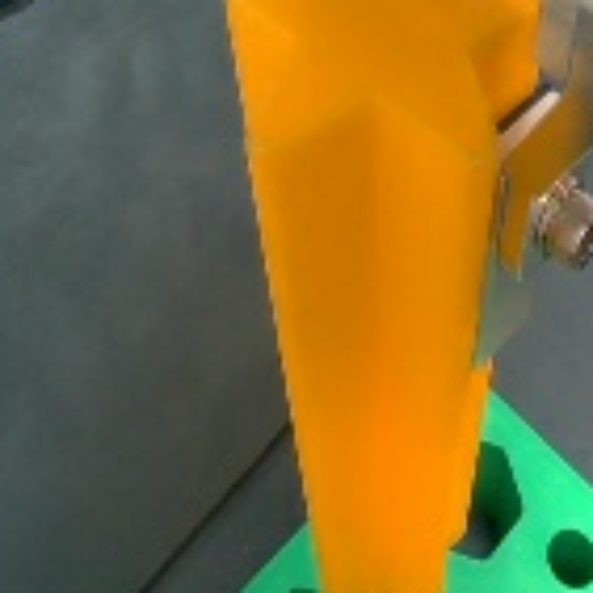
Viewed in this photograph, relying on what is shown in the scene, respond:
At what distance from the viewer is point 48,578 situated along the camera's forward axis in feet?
1.04

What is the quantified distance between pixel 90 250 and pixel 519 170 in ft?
0.90

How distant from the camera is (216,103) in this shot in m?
0.38

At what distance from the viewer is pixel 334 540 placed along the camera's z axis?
0.17m

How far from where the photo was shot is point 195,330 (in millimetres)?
360

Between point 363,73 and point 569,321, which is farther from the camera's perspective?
point 569,321

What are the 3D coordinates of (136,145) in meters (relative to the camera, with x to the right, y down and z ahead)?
(-0.080, -0.057, 0.356)

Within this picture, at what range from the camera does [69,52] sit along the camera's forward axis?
13.61 inches

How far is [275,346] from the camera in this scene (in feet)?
1.25

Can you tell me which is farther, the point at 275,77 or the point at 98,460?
the point at 98,460

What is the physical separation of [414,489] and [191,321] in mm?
220

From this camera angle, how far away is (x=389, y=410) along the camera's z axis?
0.472 ft

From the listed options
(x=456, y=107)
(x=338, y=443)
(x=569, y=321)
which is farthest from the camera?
(x=569, y=321)

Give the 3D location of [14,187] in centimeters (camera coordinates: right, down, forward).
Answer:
(-13.1, -3.7, 33.0)

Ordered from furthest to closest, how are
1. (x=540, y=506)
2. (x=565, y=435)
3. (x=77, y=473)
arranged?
(x=565, y=435), (x=77, y=473), (x=540, y=506)

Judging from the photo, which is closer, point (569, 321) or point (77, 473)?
point (77, 473)

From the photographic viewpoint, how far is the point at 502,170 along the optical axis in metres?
0.10

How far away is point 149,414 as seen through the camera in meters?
0.34

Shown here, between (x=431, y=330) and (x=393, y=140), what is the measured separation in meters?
0.03

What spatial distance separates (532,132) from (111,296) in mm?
273

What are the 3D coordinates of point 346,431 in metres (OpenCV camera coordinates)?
(0.011, 0.023, 0.146)

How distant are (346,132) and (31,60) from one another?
0.907 ft

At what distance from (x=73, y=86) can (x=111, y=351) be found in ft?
0.33
